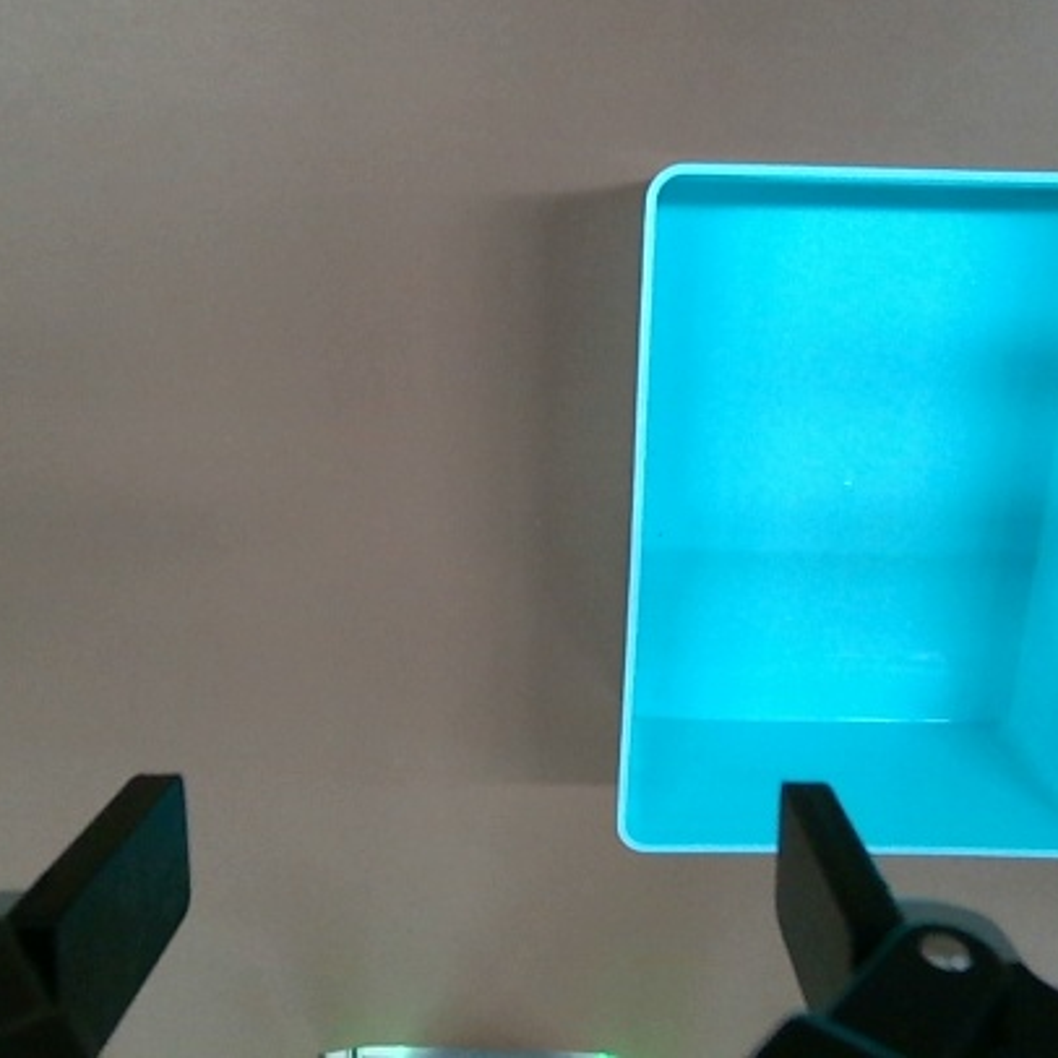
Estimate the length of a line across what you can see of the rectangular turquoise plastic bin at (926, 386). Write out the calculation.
Actual span ≈ 32.2 cm
Edge pixels: (918, 851), (949, 174)
Span in the image = √((949 − 918)² + (851 − 174)²) = 678 px
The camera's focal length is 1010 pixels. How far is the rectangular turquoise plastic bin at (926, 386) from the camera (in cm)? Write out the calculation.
Depth = focal length × actual span / span in the image = 1010 × 32.2 / 678 = 48.0 cm
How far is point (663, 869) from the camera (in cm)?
60.0
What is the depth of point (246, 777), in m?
0.584
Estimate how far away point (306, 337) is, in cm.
51.0
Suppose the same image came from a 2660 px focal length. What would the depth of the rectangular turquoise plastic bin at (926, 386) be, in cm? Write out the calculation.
Depth = focal length × actual span / span in the image = 2660 × 32.2 / 678 = 126.3 cm
